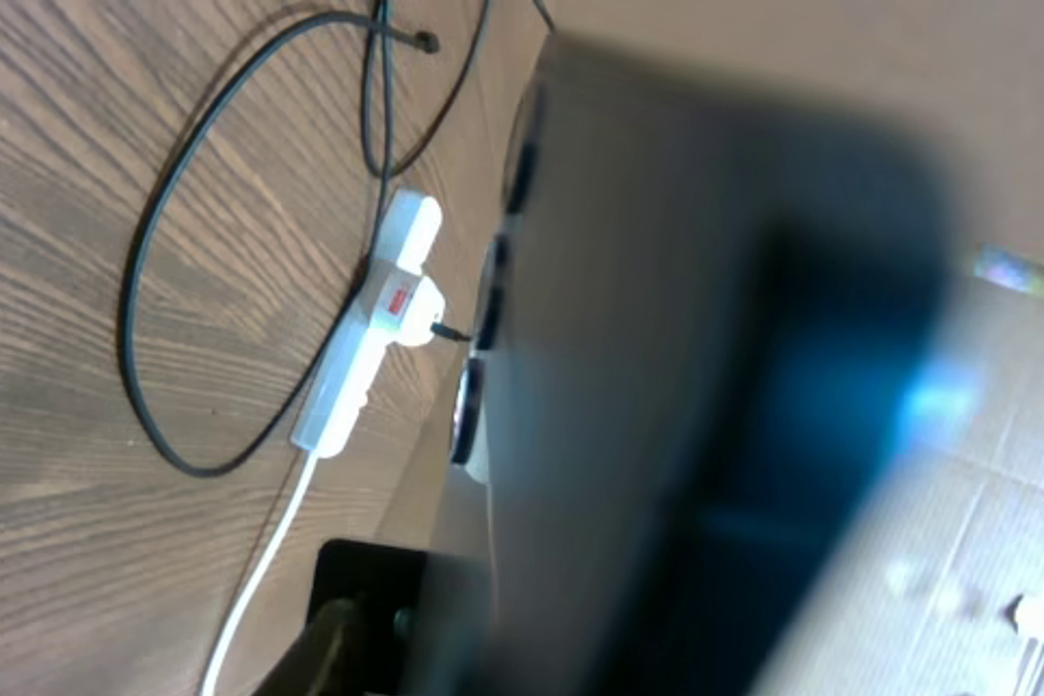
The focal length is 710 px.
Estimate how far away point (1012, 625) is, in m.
0.778
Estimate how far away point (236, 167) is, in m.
0.319
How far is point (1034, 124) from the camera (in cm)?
60.8
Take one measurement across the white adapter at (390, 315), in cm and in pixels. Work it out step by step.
Real span ≈ 20.6 cm
Edge pixels: (329, 456), (438, 207)
Span in pixels = sqrt((438 - 329)^2 + (456 - 207)^2) = 272 px
